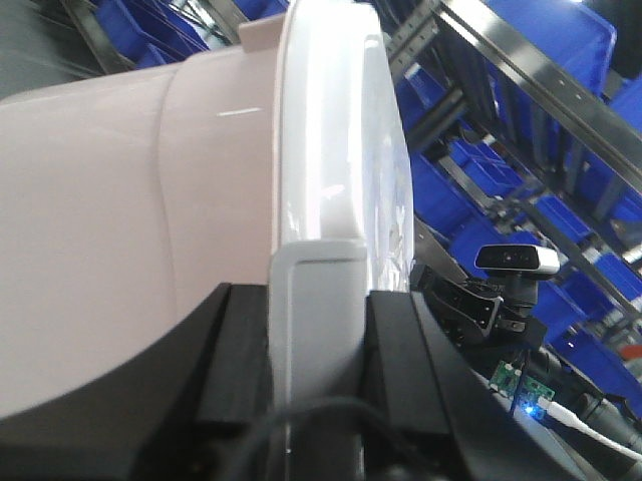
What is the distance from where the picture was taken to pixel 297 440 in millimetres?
94

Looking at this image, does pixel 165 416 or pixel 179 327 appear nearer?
pixel 165 416

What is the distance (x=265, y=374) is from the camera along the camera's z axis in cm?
8.6

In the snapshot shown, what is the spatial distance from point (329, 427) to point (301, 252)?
0.110 ft

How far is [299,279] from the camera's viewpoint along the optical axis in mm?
90

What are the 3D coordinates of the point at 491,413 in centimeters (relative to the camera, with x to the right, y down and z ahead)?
(2.6, 2.8, 7.2)

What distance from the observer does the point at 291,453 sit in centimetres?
9.3

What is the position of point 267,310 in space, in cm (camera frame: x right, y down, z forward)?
(-0.8, 1.7, 9.3)

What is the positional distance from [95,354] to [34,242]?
0.048 meters

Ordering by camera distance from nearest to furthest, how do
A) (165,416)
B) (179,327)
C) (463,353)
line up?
1. (165,416)
2. (179,327)
3. (463,353)

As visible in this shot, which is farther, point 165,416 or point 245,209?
point 245,209

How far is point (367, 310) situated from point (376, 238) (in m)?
0.078

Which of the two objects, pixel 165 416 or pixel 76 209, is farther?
pixel 76 209

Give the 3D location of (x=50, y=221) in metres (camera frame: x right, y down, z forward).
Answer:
(-0.096, 0.001, 0.185)

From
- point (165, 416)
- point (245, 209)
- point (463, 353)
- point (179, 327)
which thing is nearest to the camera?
point (165, 416)

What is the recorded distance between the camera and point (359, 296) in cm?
9.2

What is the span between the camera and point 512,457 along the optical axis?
0.062 meters

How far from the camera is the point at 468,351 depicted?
1.560 feet

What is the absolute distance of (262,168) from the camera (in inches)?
6.10

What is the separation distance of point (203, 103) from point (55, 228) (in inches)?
2.94

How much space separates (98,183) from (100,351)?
0.062 metres

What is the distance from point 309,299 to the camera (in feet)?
0.298
